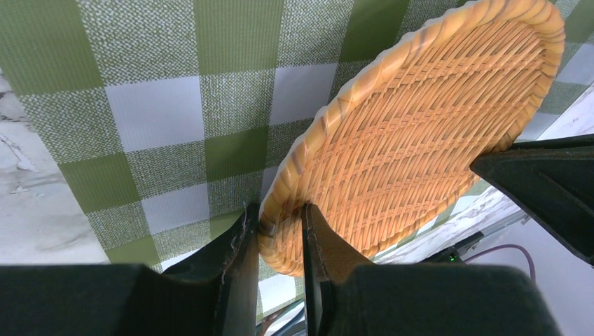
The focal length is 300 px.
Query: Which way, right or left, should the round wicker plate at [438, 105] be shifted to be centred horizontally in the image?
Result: left
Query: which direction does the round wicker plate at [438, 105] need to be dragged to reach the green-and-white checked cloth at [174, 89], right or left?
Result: left
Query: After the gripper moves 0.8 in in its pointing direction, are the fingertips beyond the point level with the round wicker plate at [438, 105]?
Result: no
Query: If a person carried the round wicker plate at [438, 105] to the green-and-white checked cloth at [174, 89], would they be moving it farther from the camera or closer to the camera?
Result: closer
